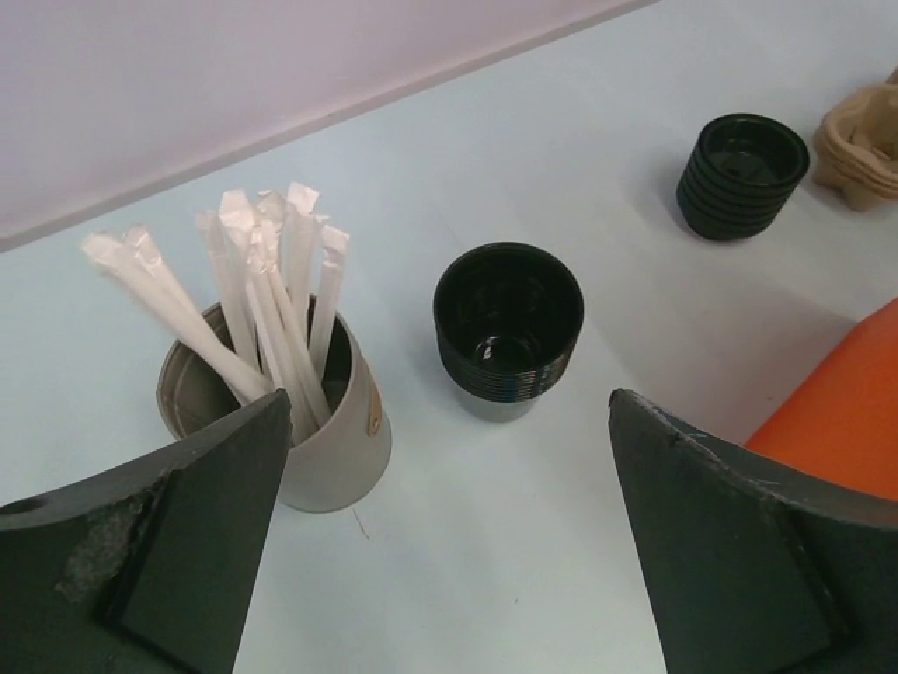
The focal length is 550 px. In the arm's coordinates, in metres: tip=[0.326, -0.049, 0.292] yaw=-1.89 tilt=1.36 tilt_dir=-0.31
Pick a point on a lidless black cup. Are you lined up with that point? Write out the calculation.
Lidless black cup: at (507, 301)
Going straight down, the gripper lands at: (470, 544)
Offset right in the picture ≈ 0.030 m
Offset up in the picture ≈ 0.148 m
Picture right, in the arm's axes = (cos(yaw), sin(yaw)) = (cos(-1.89), sin(-1.89)) = (-0.314, -0.949)
Picture up, in the arm's axes = (-sin(yaw), cos(yaw)) = (0.949, -0.314)
Move = offset right × picture right + offset up × picture up = 0.030 × (-0.314, -0.949) + 0.148 × (0.949, -0.314) = (0.131, -0.075) m
Goal = tip + move = (0.326, -0.049) + (0.131, -0.075) = (0.457, -0.124) m
Length of the move = √(0.131² + (-0.075)²) = 0.151 m
Lined up (within 0.02 m)? 0.151 ≥ 0.02, so no
